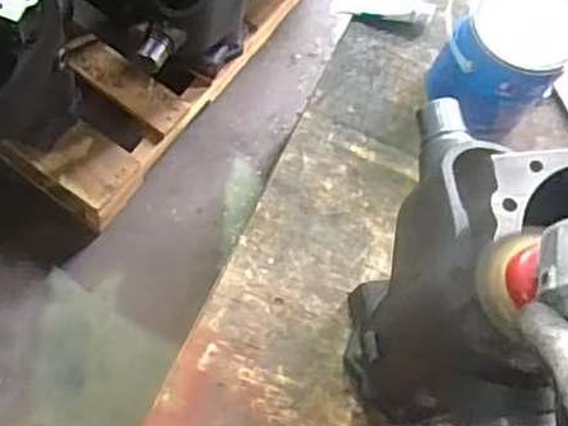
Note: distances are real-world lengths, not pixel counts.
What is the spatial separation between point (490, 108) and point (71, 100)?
28.35 inches

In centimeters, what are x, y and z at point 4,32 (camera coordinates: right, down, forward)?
(-42.6, -27.6, 105.4)

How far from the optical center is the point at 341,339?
0.951 metres

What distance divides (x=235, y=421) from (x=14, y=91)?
2.097 feet

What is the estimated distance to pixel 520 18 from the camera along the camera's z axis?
3.287 ft

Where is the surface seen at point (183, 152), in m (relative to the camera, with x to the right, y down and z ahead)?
(-0.217, -0.127, 1.509)

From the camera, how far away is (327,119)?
1.064 meters

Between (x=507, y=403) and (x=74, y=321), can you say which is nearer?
(x=507, y=403)

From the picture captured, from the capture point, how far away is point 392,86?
43.59 inches

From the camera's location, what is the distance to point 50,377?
4.237ft

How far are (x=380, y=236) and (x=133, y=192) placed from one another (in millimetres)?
600

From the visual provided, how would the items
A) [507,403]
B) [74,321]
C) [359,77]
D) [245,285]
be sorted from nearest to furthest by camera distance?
[507,403]
[245,285]
[359,77]
[74,321]

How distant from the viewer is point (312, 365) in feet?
3.044

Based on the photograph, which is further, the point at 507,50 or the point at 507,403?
the point at 507,50

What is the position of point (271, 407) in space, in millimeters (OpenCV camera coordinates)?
(-17, 247, 895)

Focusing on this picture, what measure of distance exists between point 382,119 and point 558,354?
0.679 meters

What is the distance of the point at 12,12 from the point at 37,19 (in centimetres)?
7.9

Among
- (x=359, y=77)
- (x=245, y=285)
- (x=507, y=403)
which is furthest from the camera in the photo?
(x=359, y=77)

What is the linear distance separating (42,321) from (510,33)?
0.933 metres

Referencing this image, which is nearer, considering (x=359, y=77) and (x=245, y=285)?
(x=245, y=285)

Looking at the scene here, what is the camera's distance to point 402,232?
858 millimetres

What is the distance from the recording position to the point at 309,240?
39.15 inches

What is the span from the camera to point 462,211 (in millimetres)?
694
